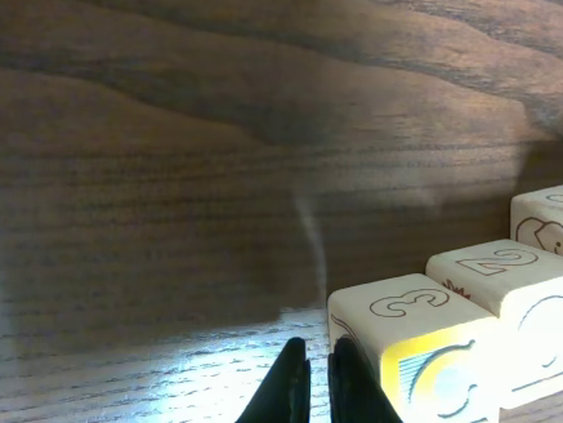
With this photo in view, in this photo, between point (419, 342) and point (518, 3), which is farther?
point (518, 3)

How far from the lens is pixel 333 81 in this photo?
3.92 inches

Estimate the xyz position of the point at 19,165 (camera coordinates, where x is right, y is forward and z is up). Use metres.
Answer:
(-0.052, 0.087, 0.009)

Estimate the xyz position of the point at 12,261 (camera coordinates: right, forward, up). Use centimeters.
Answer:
(-5.5, 9.0, -1.0)

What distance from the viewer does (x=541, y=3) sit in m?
0.110

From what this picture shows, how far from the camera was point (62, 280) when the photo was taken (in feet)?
0.305

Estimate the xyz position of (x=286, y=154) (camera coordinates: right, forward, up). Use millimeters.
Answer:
(1, 100, 14)

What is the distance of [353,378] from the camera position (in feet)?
0.236

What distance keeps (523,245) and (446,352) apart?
4.6cm

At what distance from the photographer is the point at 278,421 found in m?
0.060

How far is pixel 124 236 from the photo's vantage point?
0.310 ft

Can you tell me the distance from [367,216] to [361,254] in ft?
0.034

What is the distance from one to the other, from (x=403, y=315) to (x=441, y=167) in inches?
1.73

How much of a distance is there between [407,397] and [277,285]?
40 millimetres

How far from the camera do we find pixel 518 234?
0.115m

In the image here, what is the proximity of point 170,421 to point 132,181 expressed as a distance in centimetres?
5.9

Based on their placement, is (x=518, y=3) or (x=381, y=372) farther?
(x=518, y=3)

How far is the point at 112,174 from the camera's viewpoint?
92 mm

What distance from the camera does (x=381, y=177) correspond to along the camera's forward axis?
0.351ft
